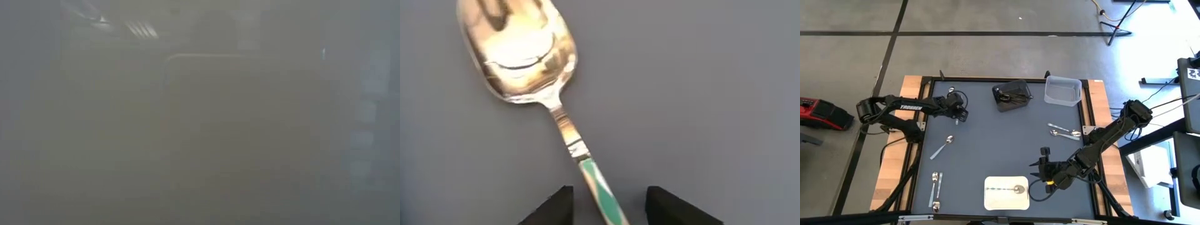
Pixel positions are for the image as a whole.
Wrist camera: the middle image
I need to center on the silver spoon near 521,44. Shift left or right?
left

